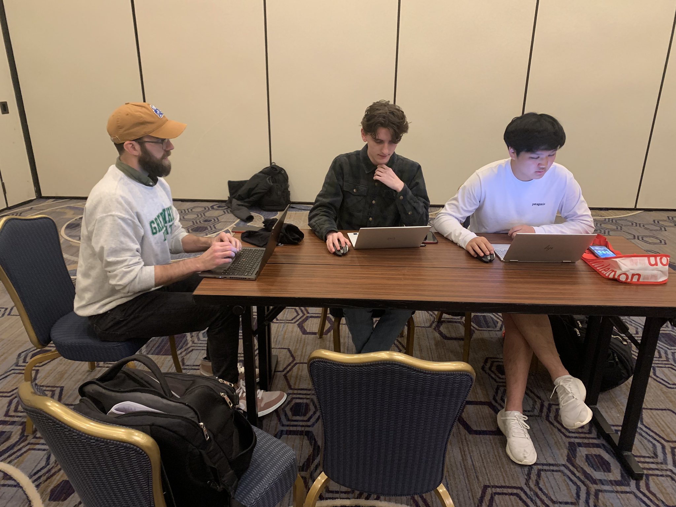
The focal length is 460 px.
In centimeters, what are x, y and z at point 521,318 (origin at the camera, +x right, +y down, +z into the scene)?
(76, 27, 188)

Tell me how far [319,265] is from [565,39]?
152 inches

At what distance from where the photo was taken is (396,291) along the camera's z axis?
149 centimetres

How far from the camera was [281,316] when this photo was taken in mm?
2764

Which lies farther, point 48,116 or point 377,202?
point 48,116

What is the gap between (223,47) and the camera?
171 inches

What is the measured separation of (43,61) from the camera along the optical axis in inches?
175

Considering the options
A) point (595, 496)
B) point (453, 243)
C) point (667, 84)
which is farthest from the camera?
point (667, 84)

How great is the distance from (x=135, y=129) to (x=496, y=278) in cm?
142

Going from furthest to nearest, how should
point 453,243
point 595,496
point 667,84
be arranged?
point 667,84
point 453,243
point 595,496

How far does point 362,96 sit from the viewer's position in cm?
448

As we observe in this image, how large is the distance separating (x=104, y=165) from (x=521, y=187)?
4350mm

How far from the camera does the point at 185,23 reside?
4289 millimetres

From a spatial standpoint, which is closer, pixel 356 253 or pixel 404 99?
pixel 356 253

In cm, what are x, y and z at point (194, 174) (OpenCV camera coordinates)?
(-152, -83, 483)

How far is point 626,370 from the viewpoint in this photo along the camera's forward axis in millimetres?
1980

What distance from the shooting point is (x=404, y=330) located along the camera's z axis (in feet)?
8.55

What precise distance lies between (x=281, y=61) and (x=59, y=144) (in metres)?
2.47

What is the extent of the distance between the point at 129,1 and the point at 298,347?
3.78 meters

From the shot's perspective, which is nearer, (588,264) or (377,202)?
(588,264)

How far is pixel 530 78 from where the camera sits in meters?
4.34

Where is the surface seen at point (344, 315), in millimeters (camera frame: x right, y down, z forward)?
(27, 275, 2033)

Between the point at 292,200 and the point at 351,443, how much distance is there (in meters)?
3.95
